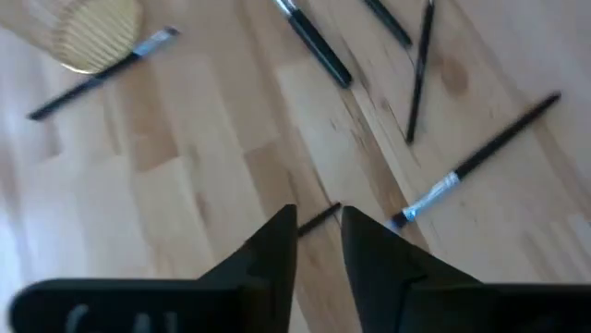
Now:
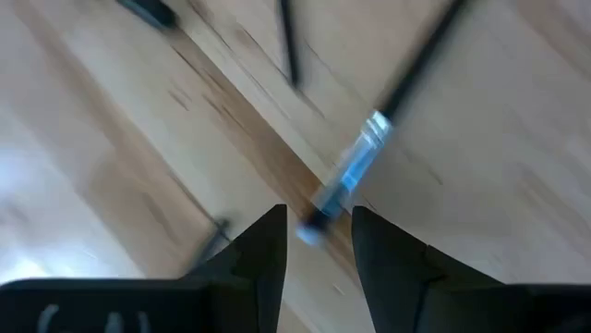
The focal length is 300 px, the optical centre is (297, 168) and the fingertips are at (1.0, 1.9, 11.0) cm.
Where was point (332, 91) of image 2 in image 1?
[429, 152]
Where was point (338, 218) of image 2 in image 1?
[409, 224]
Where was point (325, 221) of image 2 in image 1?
[402, 224]
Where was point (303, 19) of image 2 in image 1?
[424, 109]
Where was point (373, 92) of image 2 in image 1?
[454, 160]
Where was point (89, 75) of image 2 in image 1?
[281, 94]
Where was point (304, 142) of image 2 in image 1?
[403, 175]
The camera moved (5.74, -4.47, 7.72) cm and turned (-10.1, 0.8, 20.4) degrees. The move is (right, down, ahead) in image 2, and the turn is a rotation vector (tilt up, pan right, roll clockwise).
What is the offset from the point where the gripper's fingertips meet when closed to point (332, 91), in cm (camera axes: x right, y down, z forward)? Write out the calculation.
Match in image 1: (429, 152)
Lens distortion: small
With the camera's turn undone = (429, 152) rotated by (10.1, -0.8, -20.4) degrees = (405, 53)
Shift in x = 405 - 332 = 73 px
Pixels from centre = 405 - 297 = 108 px
Depth = (focal length · move right - pixels from centre · move ahead) / shift = (300 · 5.74 - 108 · 7.72) / 73 = (1722 - 833.76) / 73 = 888.24 / 73 = 12.2 cm
Right of the camera = (x - centre x) · depth / focal length = (332 - 297) · 12.2 / 300 = 1.4 cm
Down from the camera = (y - centre y) · depth / focal length = (91 - 168) · 12.2 / 300 = -3.1 cm
Offset = (right, down, depth) - fingertips = (1.4, -3.1, 12.2) - (1.0, 1.9, 11.0) = (0.4, -5.0, 1.2) cm
Between the fingers? no
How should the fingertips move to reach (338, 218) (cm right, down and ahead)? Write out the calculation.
Match in image 1: (409, 224)
Lens distortion: small
With the camera's turn undone = (409, 224) rotated by (10.1, -0.8, -20.4) degrees = (407, 130)
Shift in y = 130 - 218 = -88 px
Pixels from centre = 130 - 168 = -38 px
Depth = (focal length · move down - pixels from centre · move ahead) / shift = (300 · (-4.47) - (-38) · 7.72) / (-88) = (-1341 - (-293.36)) / (-88) = -1047.64 / (-88) = 11.9 cm
Right of the camera = (x - centre x) · depth / focal length = (338 - 297) · 11.9 / 300 = 1.6 cm
Down from the camera = (y - centre y) · depth / focal length = (218 - 168) · 11.9 / 300 = 2.0 cm
Offset = (right, down, depth) - fingertips = (1.6, 2.0, 11.9) - (1.0, 1.9, 11.0) = (0.6, 0.1, 0.9) cm
Between the fingers? maybe
